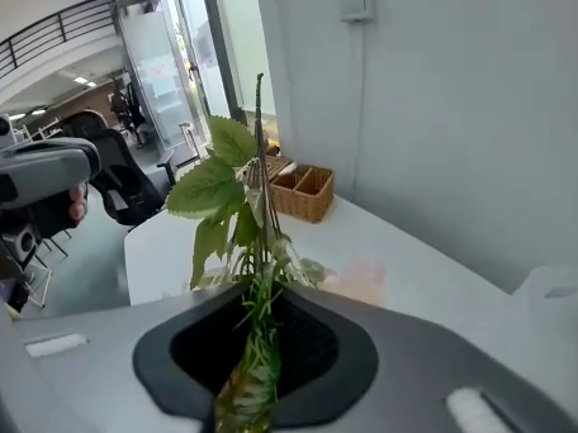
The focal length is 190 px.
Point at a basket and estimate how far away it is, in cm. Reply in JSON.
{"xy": [301, 194], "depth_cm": 44.6}
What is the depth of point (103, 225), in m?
1.926
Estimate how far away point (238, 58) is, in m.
1.361
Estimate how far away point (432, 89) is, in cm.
33.1
